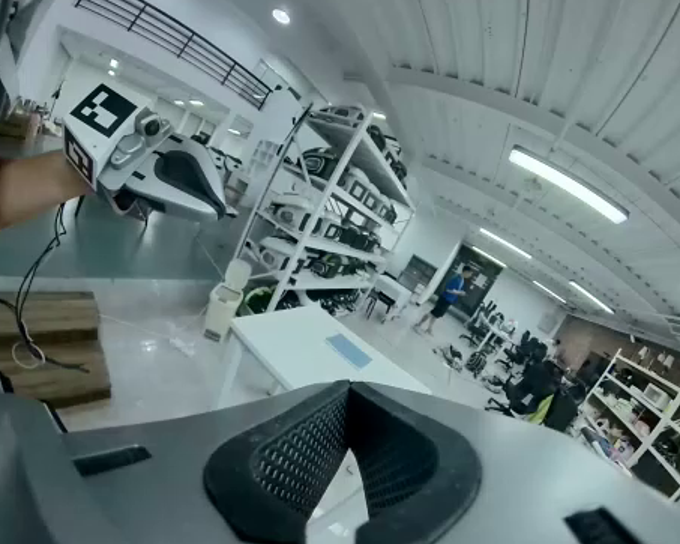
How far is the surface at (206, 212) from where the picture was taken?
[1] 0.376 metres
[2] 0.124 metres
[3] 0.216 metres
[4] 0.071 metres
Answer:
[3]
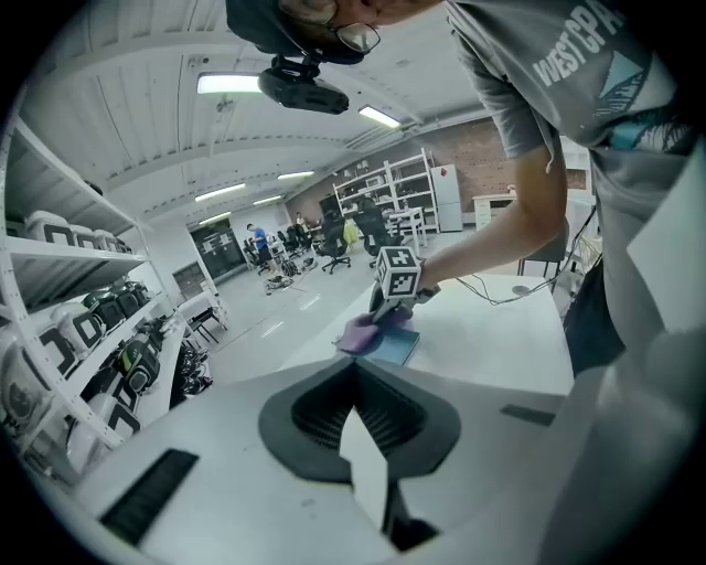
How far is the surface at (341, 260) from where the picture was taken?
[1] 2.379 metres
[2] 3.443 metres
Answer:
[2]
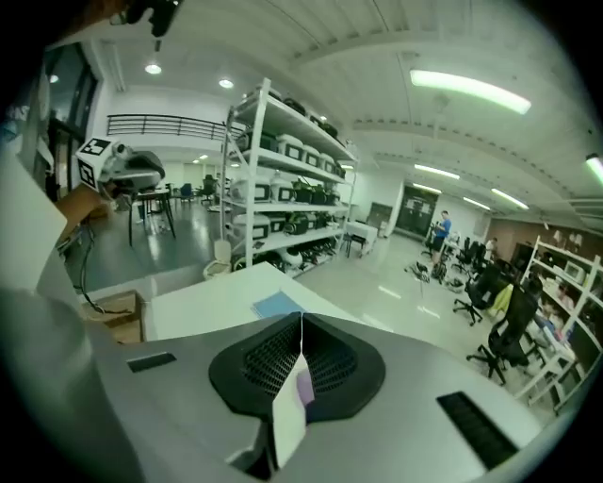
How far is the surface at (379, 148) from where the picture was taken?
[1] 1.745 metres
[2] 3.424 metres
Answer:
[2]
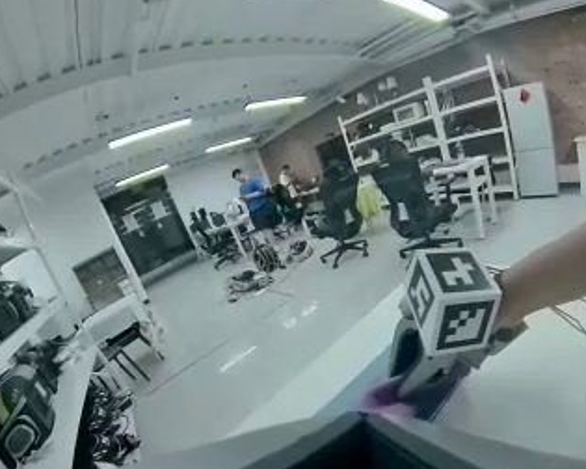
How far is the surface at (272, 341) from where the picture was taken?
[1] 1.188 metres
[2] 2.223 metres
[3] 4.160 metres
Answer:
[2]
